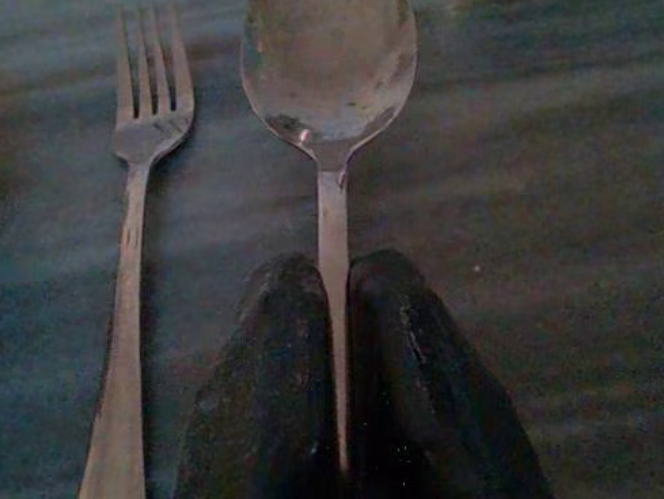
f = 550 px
Which one is less deep in the scene, the surface at (x=562, y=22) or the surface at (x=251, y=205)?
=> The surface at (x=251, y=205) is nearer.
Work out how far the spoon at (x=329, y=44) is from the camera's viewpoint. Measure in mm.
=> Its depth is about 121 mm.
What's the distance to the fork at (x=132, y=205) from the camera position (mm)?
=> Somewhere near 120 mm.
Next: depth of the surface at (x=35, y=305) minus depth of the surface at (x=436, y=422). Measure in mm.
=> The gap is 49 mm.
How far is the fork at (x=132, y=205) from the surface at (x=562, y=22) (mm)?
=> Roughly 117 mm.
If I'm looking through this camera, how far away is the surface at (x=118, y=44) (mm)?
=> 162 mm from the camera.
